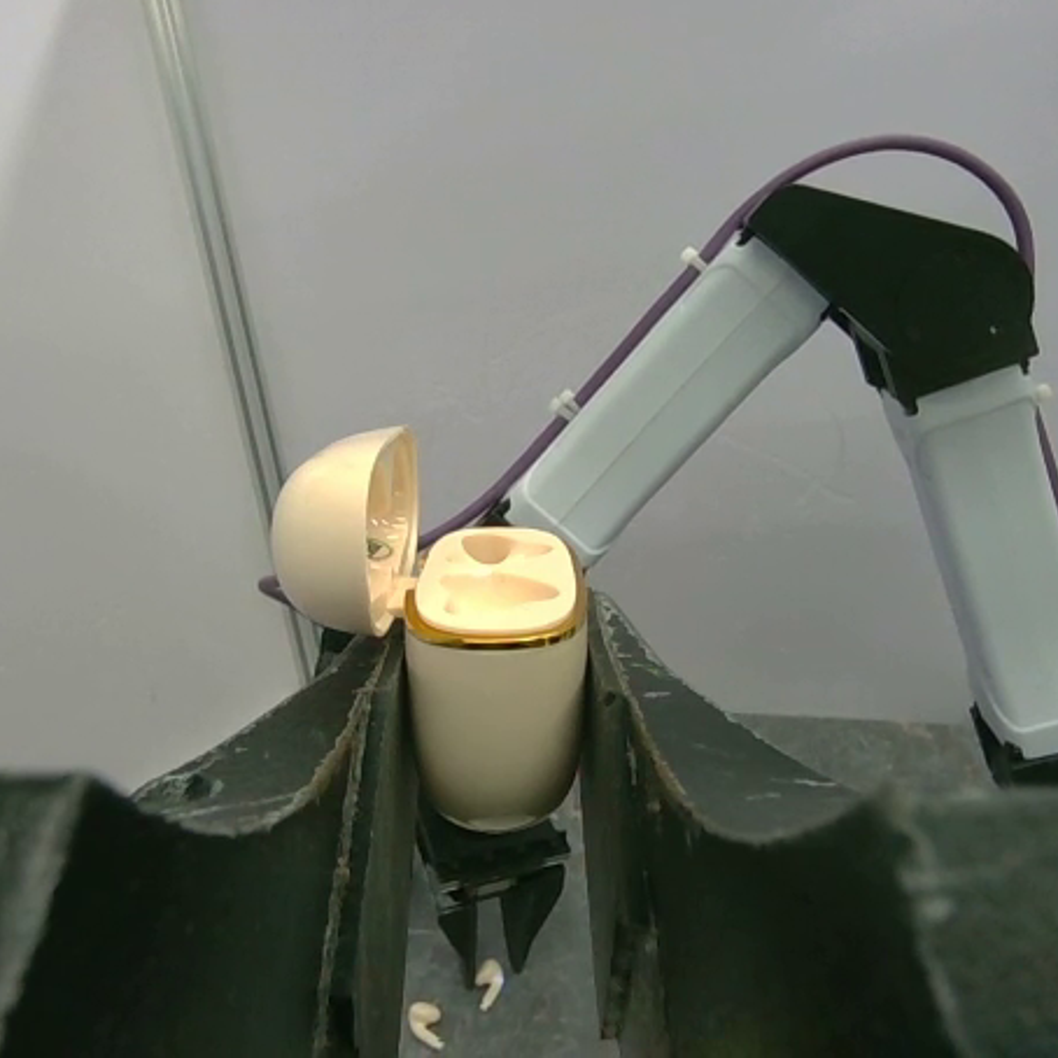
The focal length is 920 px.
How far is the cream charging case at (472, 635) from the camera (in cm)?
11.4
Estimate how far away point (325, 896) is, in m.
0.061
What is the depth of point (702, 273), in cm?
41.7
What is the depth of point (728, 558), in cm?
84.5
